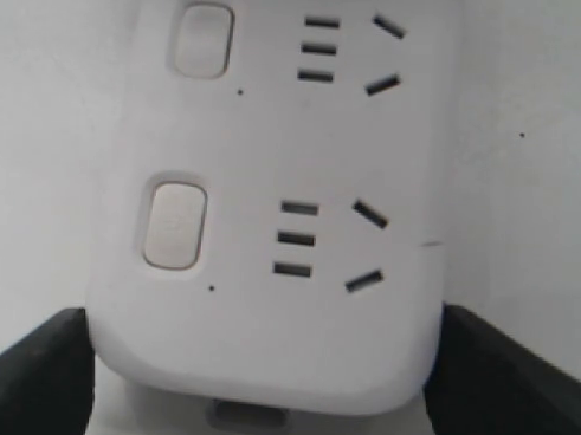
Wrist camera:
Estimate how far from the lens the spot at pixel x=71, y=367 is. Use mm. Approximately 104 millimetres.
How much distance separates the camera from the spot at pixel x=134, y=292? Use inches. Roughly 4.2 inches from the viewpoint.
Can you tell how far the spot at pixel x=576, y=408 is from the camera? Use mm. Maybe 84 millimetres.
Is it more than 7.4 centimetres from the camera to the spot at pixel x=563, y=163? Yes
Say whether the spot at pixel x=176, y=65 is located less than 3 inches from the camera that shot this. No
